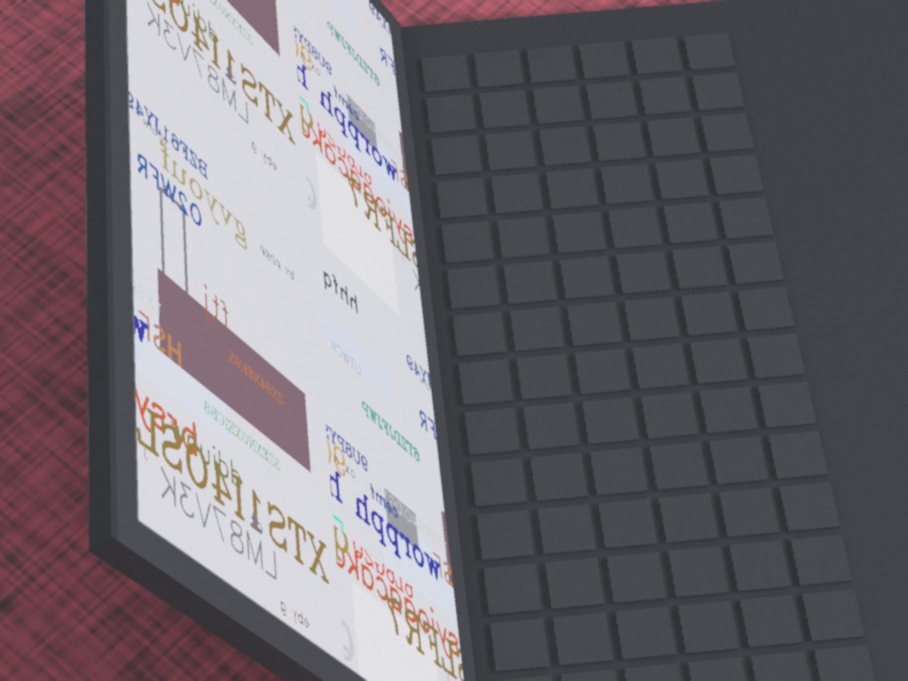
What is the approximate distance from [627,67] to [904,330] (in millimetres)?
143

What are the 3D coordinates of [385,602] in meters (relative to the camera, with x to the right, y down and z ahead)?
(-0.019, 0.073, 0.627)

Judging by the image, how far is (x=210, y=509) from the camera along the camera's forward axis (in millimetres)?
554

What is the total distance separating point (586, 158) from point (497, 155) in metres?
0.03

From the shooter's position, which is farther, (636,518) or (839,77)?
(839,77)

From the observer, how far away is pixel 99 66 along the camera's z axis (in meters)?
0.59

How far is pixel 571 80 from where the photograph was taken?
0.80 m

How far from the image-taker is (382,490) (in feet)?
2.14

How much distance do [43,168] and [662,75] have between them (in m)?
0.22

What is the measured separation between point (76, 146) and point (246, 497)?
266 mm

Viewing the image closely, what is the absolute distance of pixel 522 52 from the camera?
2.652 feet

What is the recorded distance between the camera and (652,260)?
754 mm

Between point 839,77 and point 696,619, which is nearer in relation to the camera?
point 696,619

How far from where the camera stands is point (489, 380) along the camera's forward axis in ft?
2.38

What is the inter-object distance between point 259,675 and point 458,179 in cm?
19.2

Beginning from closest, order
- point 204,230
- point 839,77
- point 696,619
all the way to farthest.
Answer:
point 204,230, point 696,619, point 839,77

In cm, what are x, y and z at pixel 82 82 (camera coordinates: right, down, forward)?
(-13.5, -9.4, 81.9)

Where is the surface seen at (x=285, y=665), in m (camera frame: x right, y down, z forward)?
(-0.043, 0.082, 0.568)

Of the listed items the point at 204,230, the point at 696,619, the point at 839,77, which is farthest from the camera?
the point at 839,77

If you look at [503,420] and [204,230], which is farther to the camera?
[503,420]

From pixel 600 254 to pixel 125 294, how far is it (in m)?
0.24

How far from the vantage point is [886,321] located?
2.426 feet

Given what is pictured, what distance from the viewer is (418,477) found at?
0.68 metres
